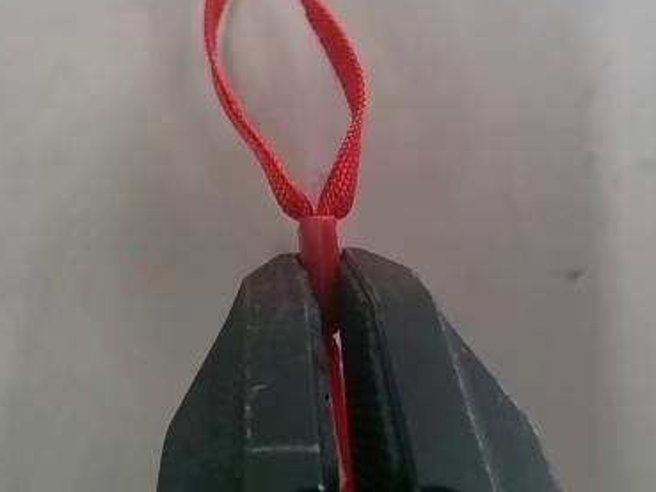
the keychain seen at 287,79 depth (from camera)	4.5 inches
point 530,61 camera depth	4.8 inches
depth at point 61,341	4.1 inches
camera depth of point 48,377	4.1 inches
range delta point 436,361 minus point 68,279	-1.5 inches
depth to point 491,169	4.5 inches
